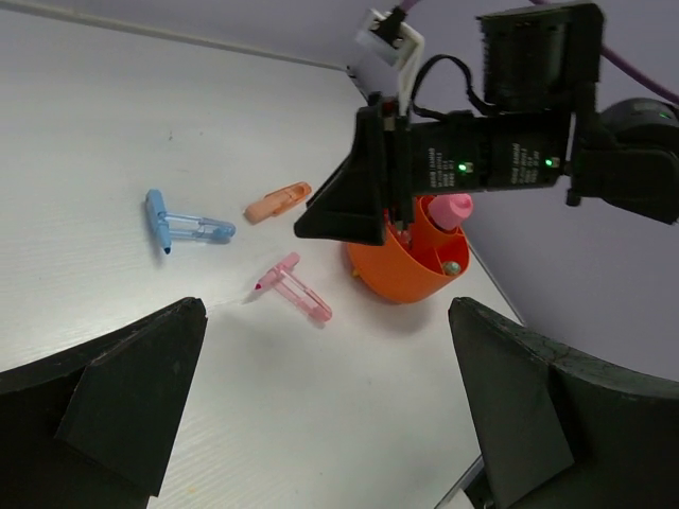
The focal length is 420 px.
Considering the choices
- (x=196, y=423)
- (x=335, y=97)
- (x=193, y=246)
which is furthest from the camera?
(x=335, y=97)

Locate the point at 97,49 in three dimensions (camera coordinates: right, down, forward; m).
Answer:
(-0.304, -0.262, 0.508)

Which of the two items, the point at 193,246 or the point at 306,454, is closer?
the point at 306,454

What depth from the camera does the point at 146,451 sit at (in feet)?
0.353

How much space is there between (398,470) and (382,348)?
0.134 meters

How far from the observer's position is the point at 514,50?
0.792ft

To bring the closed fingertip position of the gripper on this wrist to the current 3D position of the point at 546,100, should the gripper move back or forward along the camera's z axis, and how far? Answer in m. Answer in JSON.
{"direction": "forward", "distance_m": 0.100}

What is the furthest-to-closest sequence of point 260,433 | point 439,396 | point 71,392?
1. point 439,396
2. point 260,433
3. point 71,392

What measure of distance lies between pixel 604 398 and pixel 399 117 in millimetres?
240

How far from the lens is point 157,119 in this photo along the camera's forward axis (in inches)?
19.70

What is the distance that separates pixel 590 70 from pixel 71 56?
53.5cm

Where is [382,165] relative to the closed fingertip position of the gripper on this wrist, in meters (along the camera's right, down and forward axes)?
(0.033, -0.081, 0.135)

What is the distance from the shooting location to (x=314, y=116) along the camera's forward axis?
0.703 meters

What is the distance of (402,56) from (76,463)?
0.277 m

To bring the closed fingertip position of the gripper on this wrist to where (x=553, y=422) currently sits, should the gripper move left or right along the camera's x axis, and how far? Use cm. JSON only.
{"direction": "right", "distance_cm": 4.6}

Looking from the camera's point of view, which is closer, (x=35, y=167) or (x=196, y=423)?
(x=196, y=423)

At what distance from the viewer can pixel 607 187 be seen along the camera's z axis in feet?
0.843

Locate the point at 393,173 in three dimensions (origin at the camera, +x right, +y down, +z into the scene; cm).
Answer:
(3.6, -6.2, 29.4)

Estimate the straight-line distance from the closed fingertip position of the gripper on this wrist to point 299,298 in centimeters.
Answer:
32.4

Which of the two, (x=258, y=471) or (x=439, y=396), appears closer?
(x=258, y=471)

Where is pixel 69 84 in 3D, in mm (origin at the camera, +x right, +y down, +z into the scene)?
(-303, -196, 456)

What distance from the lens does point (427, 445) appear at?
457 millimetres

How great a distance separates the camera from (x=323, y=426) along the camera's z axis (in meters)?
0.400

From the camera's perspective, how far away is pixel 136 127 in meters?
0.474

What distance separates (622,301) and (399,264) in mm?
421

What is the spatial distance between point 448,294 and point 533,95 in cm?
41.6

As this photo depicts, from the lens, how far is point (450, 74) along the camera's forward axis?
0.778 m
